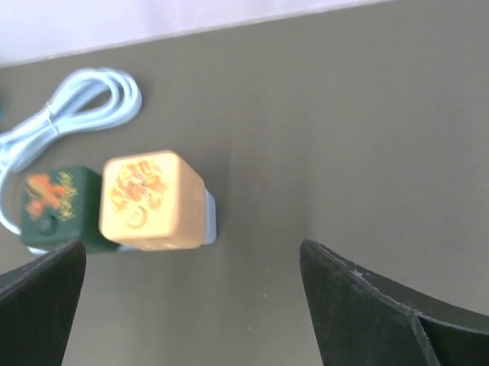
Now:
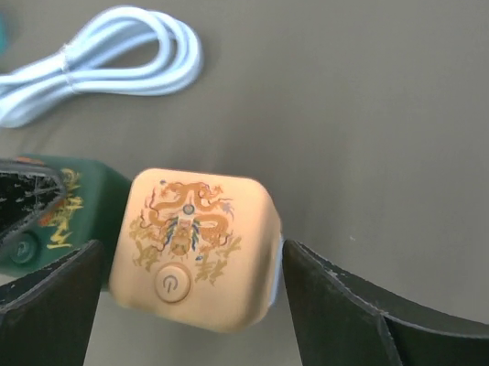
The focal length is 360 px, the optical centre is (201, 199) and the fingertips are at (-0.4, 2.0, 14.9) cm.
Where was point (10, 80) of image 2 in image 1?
[12, 136]
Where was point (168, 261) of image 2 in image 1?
[133, 206]
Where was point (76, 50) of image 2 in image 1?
[54, 106]
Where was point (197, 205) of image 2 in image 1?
[143, 173]
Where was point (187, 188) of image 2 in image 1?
[136, 166]
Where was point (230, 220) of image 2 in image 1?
[161, 176]
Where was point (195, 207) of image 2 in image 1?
[142, 174]
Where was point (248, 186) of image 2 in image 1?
[168, 155]
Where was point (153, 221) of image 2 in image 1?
[121, 188]
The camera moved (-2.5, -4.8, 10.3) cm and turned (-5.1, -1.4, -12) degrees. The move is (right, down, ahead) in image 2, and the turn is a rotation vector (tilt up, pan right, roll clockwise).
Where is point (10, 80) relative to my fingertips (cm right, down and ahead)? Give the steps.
Match in image 1: (12, 136)
Lens distortion: small
Without the rotation = (12, 136) rotated by (5.1, 1.4, 12) degrees = (39, 66)
Disparity in x = 39 - 10 = 29 px
Pixels from centre = 39 - 201 = -162 px
Depth = (focal length · move right - pixels from centre · move ahead) / disparity = (360 · (-2.5) - (-162) · 10.3) / 29 = (-900 - (-1668.6)) / 29 = 768.6 / 29 = 26.5 cm
Right of the camera ≈ -14.2 cm
Down from the camera ≈ -9.0 cm
From the fingertips = (right, down, depth) - fingertips = (-14.2, -9.0, 26.5) - (-0.4, 2.0, 14.9) = (-13.8, -11.0, 11.6) cm
Between the fingers? no
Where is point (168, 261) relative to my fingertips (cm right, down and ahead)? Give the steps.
Match in image 1: (133, 206)
Lens distortion: small
Without the rotation = (133, 206) rotated by (5.1, 1.4, 12) degrees = (145, 161)
Disparity in y = 161 - 261 = -100 px
Pixels from centre = 161 - 199 = -38 px
Depth = (focal length · move down - pixels from centre · move ahead) / disparity = (360 · (-4.8) - (-38) · 10.3) / (-100) = (-1728 - (-391.4)) / (-100) = -1336.6 / (-100) = 13.4 cm
Right of the camera = (x - centre x) · depth / focal length = (168 - 201) · 13.4 / 360 = -1.2 cm
Down from the camera = (y - centre y) · depth / focal length = (261 - 199) · 13.4 / 360 = 2.3 cm
From the fingertips = (right, down, depth) - fingertips = (-1.2, 2.3, 13.4) - (-0.4, 2.0, 14.9) = (-0.8, 0.3, -1.5) cm
Between the fingers? yes
